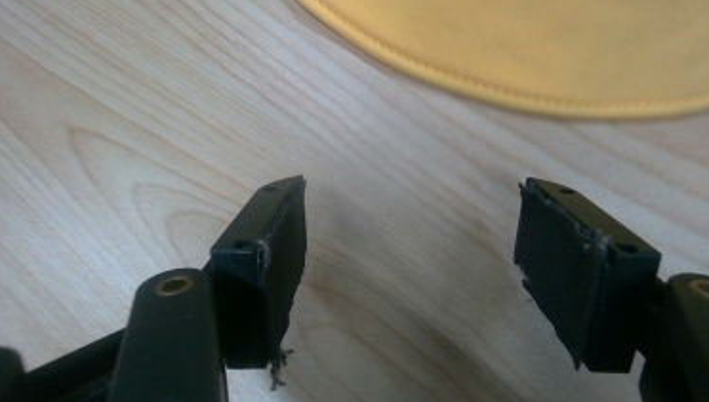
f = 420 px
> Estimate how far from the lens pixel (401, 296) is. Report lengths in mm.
Approximately 112 mm.
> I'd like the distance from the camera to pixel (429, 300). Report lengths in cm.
About 11.1 cm from the camera.
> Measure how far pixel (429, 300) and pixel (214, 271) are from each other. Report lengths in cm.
The distance is about 6.2 cm.
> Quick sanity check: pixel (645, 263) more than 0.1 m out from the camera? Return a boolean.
false
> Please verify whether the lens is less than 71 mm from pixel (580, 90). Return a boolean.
false
